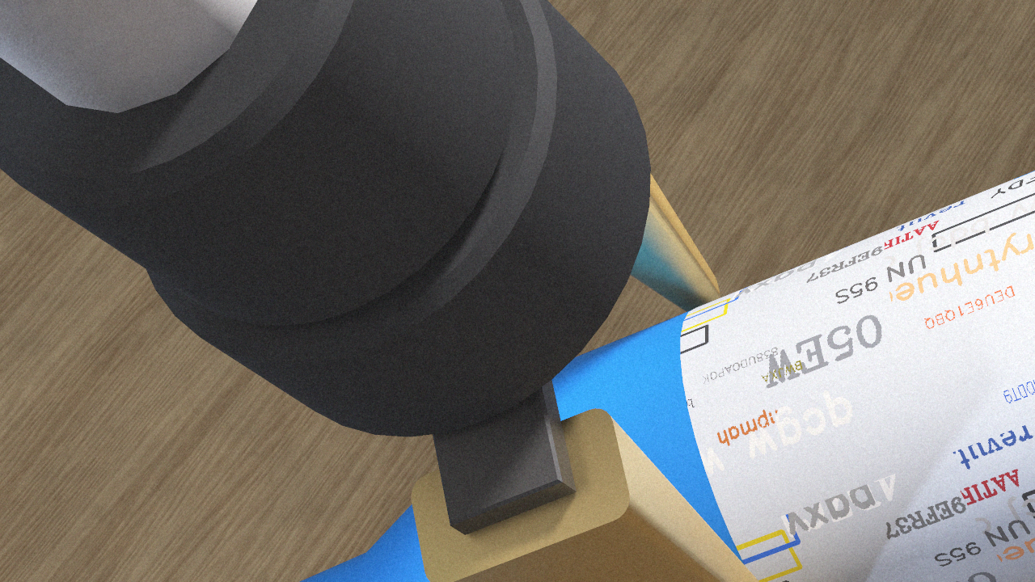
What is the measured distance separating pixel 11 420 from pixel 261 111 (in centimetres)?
179.1

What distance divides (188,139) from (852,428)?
7.64 inches

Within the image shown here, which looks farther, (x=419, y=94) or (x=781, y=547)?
(x=781, y=547)

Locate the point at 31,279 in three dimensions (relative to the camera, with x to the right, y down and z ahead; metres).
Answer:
(-0.392, -0.009, 2.212)

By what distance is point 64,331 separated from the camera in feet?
7.123

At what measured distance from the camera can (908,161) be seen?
2.266 metres

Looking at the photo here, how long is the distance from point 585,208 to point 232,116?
71mm

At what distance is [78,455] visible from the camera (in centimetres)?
208.1

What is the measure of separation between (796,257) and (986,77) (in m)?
0.272

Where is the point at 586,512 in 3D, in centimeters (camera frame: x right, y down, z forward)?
(1.1, 3.4, 42.2)

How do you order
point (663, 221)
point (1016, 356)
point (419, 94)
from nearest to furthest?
point (419, 94) → point (1016, 356) → point (663, 221)

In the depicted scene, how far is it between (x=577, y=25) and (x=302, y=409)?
0.490 metres

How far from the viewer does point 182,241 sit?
37.4cm

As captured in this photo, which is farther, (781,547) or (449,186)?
(781,547)

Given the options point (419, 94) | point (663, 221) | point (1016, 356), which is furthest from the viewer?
point (663, 221)

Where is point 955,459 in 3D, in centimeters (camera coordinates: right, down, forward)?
(8.1, 3.1, 50.9)

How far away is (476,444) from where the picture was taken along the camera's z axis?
42.8 centimetres

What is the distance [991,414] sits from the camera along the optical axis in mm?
506

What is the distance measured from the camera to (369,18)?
36.2cm

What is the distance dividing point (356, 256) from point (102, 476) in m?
1.711

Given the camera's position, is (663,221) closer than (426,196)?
No

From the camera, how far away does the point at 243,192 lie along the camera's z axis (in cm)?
36.4

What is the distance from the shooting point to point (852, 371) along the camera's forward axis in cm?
51.7
